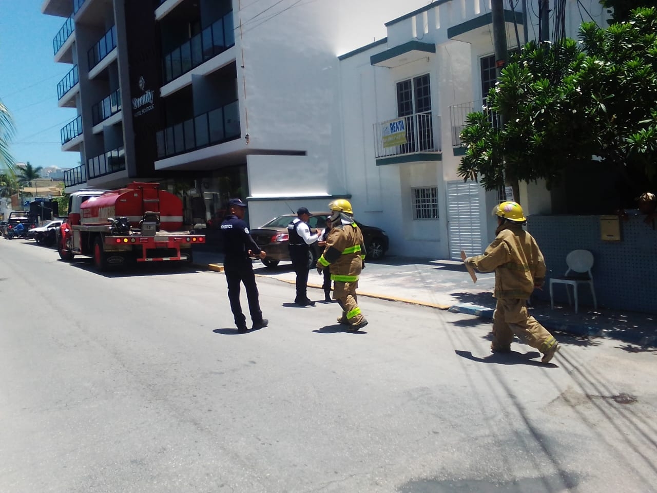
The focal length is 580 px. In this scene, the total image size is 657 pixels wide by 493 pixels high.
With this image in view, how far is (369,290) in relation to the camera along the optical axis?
11586 mm

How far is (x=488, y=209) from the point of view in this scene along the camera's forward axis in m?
14.5

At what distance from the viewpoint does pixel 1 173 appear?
502 inches

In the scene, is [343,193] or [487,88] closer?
[487,88]

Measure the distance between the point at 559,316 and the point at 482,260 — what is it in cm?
300

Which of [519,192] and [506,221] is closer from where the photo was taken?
[506,221]

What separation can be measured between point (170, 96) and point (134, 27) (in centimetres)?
413

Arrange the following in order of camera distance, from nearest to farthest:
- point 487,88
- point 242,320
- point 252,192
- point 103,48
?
point 242,320
point 487,88
point 252,192
point 103,48

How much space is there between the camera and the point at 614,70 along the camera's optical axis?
23.4ft

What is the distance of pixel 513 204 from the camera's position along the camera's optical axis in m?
6.18

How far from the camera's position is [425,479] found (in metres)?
3.59

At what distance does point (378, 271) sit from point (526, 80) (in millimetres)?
7183

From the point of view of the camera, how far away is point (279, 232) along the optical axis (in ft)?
48.5

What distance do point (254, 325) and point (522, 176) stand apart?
4.39 metres

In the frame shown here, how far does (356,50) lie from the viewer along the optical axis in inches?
733

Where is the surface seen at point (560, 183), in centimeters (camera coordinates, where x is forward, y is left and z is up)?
(942, -379, 103)

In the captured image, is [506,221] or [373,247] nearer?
[506,221]

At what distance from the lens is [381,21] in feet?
67.5

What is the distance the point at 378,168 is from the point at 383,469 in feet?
48.6

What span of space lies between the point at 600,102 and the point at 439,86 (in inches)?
334

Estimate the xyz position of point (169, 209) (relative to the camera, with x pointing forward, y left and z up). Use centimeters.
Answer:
(1681, 466, 109)

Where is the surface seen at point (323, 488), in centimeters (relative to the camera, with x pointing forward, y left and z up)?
(353, 3, -148)

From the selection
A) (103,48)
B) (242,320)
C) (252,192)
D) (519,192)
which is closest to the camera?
(242,320)
